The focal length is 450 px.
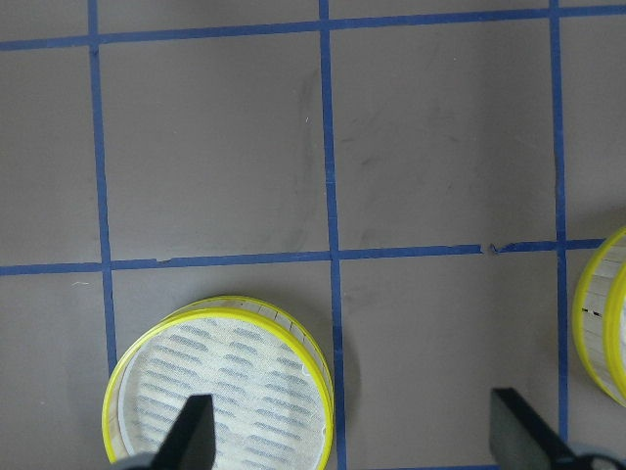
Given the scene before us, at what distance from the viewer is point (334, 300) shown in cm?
48.4

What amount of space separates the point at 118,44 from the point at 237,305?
0.301m

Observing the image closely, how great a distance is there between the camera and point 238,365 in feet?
1.518

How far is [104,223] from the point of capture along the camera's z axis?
1.588 ft

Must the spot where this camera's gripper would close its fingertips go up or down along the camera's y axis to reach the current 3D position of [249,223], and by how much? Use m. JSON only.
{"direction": "up", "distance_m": 0.069}

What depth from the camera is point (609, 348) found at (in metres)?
0.421

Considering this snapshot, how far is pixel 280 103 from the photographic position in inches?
18.68

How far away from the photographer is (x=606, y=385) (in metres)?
0.458

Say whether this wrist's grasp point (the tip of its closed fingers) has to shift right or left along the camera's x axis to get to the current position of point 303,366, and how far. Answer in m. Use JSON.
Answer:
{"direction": "left", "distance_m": 0.025}

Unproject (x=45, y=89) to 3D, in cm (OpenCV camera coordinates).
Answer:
(-29.1, -15.1, 47.8)

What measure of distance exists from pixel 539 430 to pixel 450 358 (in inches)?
15.16

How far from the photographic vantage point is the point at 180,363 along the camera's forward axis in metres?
0.463

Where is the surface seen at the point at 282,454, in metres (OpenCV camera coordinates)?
(-0.038, 0.229, 0.464)

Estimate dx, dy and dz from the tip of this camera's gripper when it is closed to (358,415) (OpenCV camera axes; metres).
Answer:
(0.032, 0.139, 0.330)

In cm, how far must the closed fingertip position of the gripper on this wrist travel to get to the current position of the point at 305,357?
26.9

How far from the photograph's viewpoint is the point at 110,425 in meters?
0.449

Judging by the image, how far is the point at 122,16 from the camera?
473 millimetres

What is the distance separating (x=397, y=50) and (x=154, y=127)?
268mm

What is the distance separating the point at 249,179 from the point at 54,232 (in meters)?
0.219

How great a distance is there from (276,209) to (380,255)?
0.395ft

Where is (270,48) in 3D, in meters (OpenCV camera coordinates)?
(-0.051, -0.191, 0.472)

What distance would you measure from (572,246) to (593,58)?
0.196 metres
